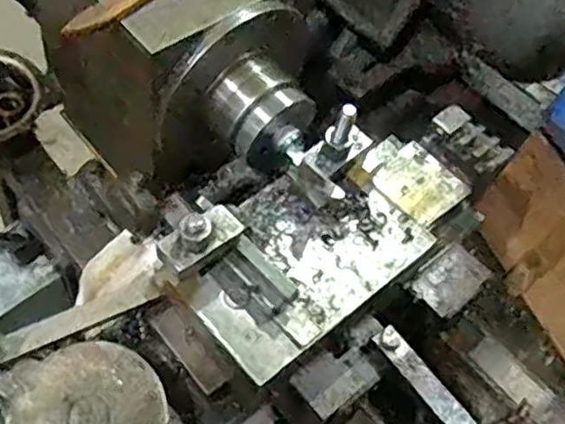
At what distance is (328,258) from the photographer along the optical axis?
1.586 feet

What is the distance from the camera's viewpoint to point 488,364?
54.9cm

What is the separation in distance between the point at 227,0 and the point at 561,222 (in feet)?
1.222

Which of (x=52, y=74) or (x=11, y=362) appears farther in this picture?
(x=52, y=74)

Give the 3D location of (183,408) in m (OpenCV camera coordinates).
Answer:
(-0.070, 0.137, 0.463)

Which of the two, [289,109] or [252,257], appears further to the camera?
[289,109]

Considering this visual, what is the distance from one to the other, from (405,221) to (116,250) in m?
0.300

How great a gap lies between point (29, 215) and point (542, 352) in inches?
21.82

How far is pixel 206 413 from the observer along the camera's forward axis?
18.07 inches

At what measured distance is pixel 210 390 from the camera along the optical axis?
461 mm

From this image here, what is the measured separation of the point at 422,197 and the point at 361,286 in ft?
0.433

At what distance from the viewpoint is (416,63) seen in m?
0.759

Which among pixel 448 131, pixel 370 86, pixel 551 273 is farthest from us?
pixel 370 86

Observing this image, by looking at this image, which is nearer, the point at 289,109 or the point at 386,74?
the point at 289,109

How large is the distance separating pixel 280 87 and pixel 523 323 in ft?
1.240

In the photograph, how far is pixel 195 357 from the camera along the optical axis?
468mm

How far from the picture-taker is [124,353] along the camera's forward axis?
1.447ft

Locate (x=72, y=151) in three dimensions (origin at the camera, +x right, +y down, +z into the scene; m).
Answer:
(-0.233, -0.066, 0.714)

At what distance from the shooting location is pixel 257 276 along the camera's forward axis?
17.50 inches

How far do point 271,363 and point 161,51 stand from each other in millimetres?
219

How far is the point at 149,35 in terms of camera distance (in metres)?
0.437

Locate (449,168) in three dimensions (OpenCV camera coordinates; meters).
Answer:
(0.145, -0.039, 0.606)

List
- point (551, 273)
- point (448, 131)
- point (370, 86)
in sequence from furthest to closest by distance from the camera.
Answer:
point (370, 86)
point (551, 273)
point (448, 131)
